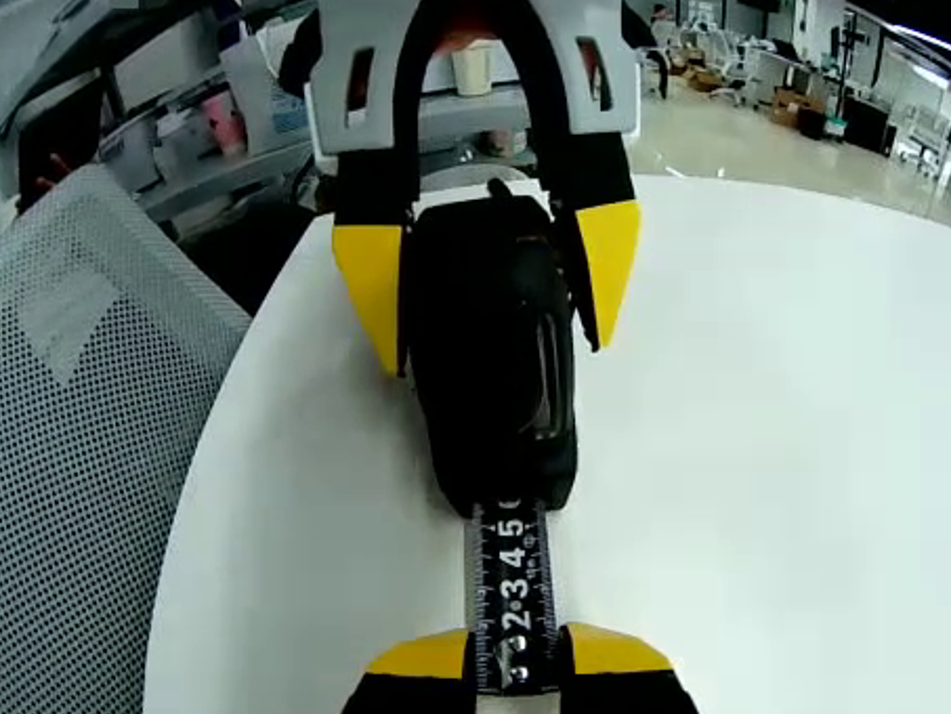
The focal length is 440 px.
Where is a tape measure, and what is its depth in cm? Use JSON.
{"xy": [509, 532], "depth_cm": 13.5}
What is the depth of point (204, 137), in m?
0.71
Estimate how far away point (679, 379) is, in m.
0.18
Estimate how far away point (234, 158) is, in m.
0.69
